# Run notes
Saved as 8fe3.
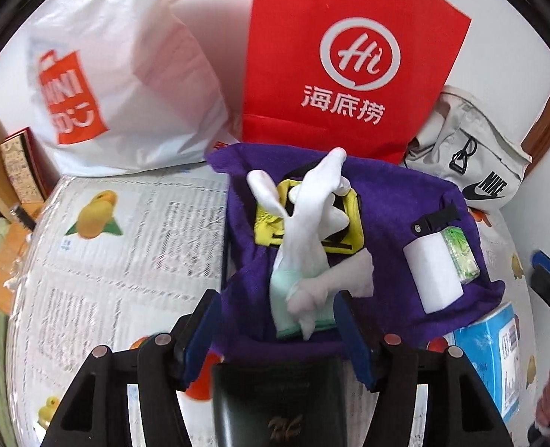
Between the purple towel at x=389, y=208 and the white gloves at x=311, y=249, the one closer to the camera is the white gloves.
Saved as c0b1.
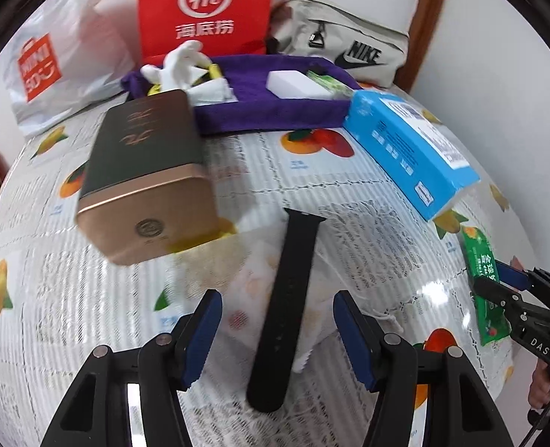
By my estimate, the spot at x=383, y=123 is 0.201 m from the camera.
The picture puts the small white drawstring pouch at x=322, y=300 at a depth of 0.138 m.
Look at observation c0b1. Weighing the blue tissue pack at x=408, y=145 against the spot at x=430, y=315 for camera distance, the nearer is the spot at x=430, y=315.
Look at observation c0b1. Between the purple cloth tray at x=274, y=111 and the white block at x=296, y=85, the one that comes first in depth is the purple cloth tray.
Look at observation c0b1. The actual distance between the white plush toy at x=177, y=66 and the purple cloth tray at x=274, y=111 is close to 0.137 m.
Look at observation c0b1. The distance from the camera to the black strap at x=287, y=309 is 0.125 m.
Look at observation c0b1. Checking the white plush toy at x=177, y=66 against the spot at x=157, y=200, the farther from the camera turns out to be the white plush toy at x=177, y=66.
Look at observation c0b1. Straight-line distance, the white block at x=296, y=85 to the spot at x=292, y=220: 0.192 m.
